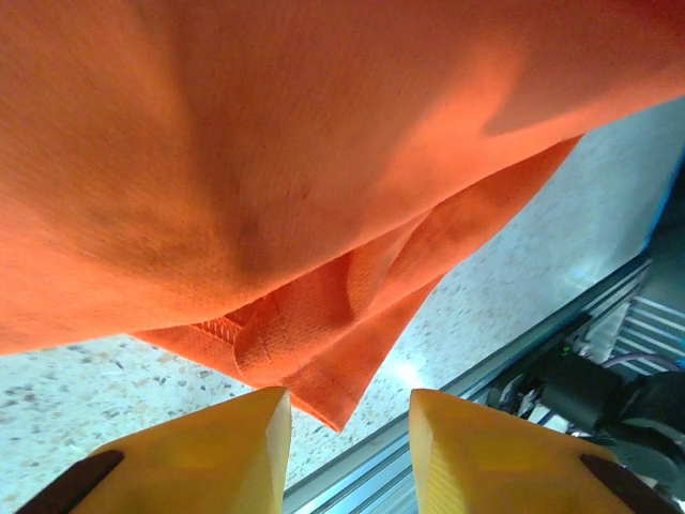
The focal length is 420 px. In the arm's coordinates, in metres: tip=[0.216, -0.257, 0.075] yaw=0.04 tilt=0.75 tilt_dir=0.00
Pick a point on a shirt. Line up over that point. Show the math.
Shirt: at (321, 364)
Going straight down, the gripper lands at: (248, 322)
Gap right in the picture ~ 0.036 m
Gap up in the picture ~ -0.049 m
Picture right, in the arm's axes = (cos(yaw), sin(yaw)) = (cos(0.04), sin(0.04)) = (0.999, 0.040)
Picture up, in the arm's axes = (-sin(yaw), cos(yaw)) = (-0.040, 0.999)
Move = gap right * picture right + gap up * picture up = 0.036 * (0.999, 0.040) + (-0.049) * (-0.040, 0.999) = (0.038, -0.048) m
Target = tip + move = (0.216, -0.257) + (0.038, -0.048) = (0.254, -0.305) m
Distance to move = sqrt(0.038**2 + (-0.048)**2) = 0.061 m
Lined up before moving (within 0.02 m)? 0.061 >= 0.02, so no
